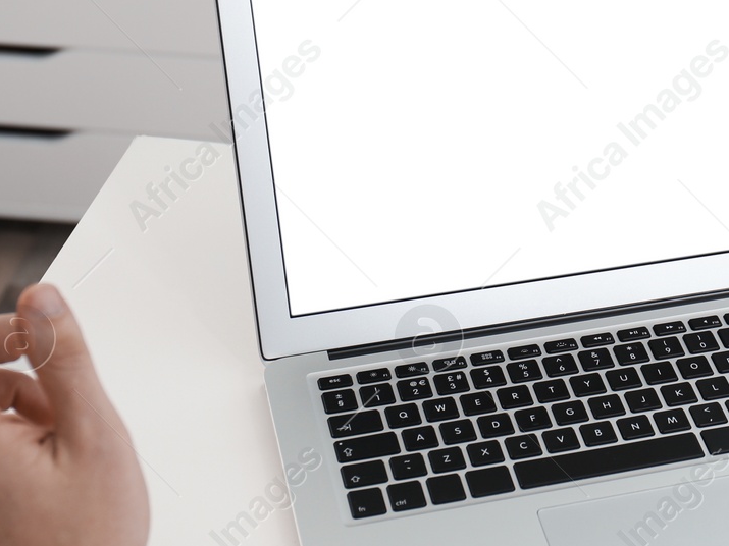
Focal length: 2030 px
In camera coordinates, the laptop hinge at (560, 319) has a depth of one hundred nine centimetres.
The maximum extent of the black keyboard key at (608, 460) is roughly nine centimetres.
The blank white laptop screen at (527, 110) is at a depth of one hundred nine centimetres.
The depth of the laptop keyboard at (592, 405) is one hundred three centimetres.
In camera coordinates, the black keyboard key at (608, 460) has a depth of one hundred centimetres.
